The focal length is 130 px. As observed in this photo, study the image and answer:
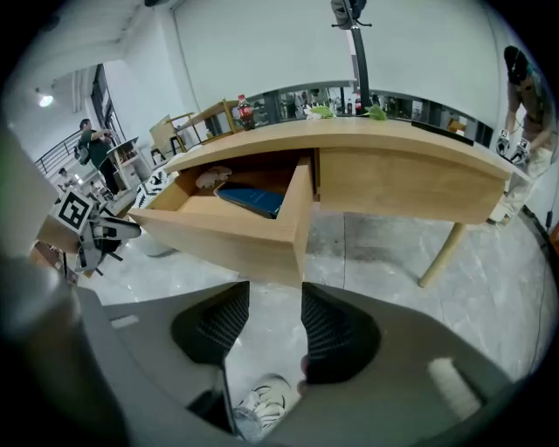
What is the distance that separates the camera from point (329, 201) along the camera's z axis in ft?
0.669

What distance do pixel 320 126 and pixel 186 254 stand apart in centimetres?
79.1

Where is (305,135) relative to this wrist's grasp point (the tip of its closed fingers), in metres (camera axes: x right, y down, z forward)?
(0.039, -0.141, 0.023)

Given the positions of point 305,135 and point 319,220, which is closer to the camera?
point 305,135

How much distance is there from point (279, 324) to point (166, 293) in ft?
1.757

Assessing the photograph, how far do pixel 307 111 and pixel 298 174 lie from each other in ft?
1.380

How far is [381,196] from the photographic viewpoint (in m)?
0.162

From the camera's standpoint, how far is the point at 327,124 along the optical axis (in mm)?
204

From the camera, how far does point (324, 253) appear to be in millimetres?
490

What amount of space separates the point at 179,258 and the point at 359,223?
0.938 metres

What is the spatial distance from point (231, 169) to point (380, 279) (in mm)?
608

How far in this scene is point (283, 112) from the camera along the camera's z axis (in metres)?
1.160

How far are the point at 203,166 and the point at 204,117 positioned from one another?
95.2 centimetres

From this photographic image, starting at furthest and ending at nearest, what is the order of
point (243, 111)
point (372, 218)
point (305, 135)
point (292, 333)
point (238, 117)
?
point (238, 117) > point (372, 218) > point (243, 111) > point (292, 333) > point (305, 135)

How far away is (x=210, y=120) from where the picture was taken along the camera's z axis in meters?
1.401

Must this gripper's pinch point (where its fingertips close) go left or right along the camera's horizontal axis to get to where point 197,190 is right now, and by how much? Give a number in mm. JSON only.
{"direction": "left", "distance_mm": 218}

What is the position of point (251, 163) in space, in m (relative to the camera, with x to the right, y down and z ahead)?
(-0.074, -0.155, 0.371)

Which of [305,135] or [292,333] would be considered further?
[292,333]

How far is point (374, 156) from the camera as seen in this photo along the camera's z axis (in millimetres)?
127

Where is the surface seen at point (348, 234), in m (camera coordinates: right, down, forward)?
(0.318, 0.080, 0.531)

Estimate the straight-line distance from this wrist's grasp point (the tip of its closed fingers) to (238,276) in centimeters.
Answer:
44.9

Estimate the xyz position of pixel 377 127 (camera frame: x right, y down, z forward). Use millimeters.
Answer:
(158, -139, 151)

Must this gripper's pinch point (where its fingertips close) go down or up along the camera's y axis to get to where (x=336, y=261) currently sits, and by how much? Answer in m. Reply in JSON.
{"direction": "down", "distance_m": 0.116}

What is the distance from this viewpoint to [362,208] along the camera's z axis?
0.190 metres

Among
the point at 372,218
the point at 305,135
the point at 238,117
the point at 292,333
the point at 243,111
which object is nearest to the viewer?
the point at 305,135

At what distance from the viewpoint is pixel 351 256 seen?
0.452 meters

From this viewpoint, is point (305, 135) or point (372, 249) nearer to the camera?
point (305, 135)
